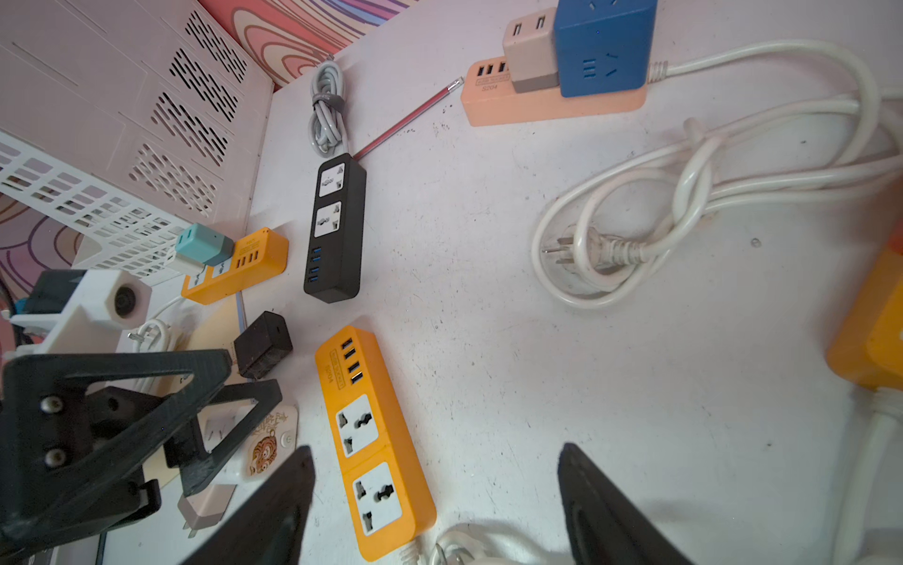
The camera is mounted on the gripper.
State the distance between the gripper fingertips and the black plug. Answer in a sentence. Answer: That's about 29.8 centimetres.
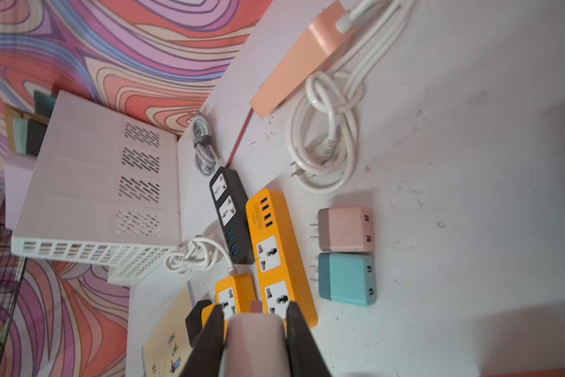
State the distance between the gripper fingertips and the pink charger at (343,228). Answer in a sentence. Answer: That's about 15.3 centimetres.
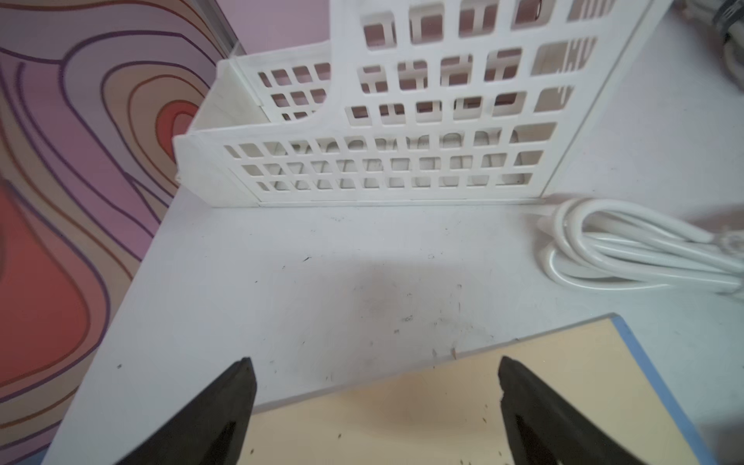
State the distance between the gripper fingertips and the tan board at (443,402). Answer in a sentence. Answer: That's about 8.9 centimetres.
